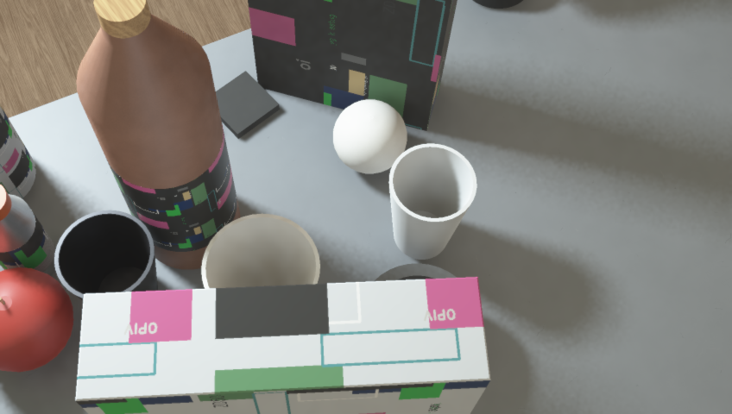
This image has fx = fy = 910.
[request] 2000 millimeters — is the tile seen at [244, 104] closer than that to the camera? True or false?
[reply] True.
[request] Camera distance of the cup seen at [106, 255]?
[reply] Approximately 761 millimeters.
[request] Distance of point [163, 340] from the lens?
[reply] Approximately 460 millimeters.
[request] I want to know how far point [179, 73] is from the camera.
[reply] 573 millimeters from the camera.
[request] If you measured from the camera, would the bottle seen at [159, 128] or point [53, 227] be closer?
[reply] Closer: the bottle seen at [159, 128]
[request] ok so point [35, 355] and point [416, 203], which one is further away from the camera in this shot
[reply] Point [416, 203] is further away.
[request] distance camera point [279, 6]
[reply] It's 751 millimeters away.
